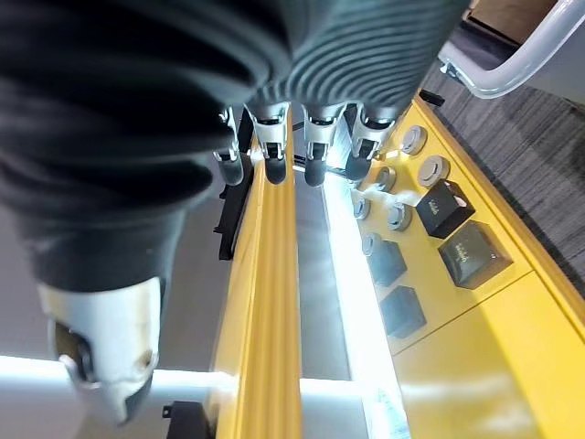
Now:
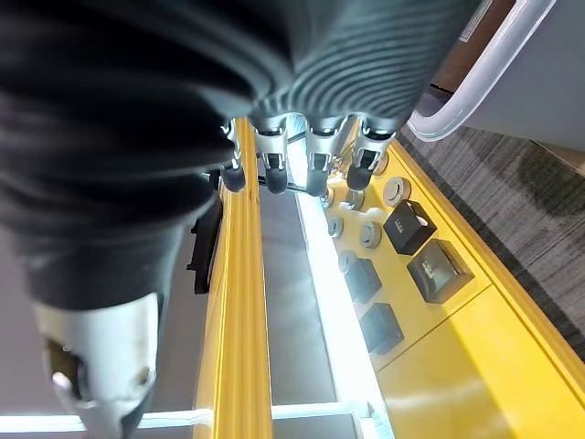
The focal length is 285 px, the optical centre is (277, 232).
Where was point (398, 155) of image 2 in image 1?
[439, 132]
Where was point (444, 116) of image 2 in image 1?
[508, 71]
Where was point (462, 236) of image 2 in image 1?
[504, 219]
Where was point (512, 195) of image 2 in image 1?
[561, 182]
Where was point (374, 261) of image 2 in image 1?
[401, 243]
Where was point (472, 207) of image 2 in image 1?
[513, 194]
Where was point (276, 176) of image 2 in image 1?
moved
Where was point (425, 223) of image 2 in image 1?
[463, 204]
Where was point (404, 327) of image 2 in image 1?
[427, 312]
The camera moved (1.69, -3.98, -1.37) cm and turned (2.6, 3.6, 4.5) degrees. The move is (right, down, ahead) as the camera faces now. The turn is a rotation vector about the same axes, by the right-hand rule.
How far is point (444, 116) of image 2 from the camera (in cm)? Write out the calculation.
Match in image 1: (508, 71)
Lens distortion: small
Corrected for the turn = (508, 71) rotated by (-2.6, -3.6, -4.5) degrees = (463, 79)
Shift in y = 79 - 116 = -37 px
Pixels from centre = 79 - 232 = -153 px
Depth = (focal length × move down - pixels from centre × move ahead) / shift = (285 × (-3.98) - (-153) × (-1.37)) / (-37) = (-1134.3 - 209.61) / (-37) = -1343.91 / (-37) = 36.3 cm
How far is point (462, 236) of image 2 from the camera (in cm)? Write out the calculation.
Match in image 1: (504, 219)
Lens distortion: small
Corrected for the turn = (504, 219) rotated by (-2.6, -3.6, -4.5) degrees = (475, 216)
Shift in y = 216 - 236 = -20 px
Pixels from centre = 216 - 232 = -16 px
Depth = (focal length × move down - pixels from centre × move ahead) / shift = (285 × (-3.98) - (-16) × (-1.37)) / (-20) = (-1134.3 - 21.92) / (-20) = -1156.22 / (-20) = 57.8 cm
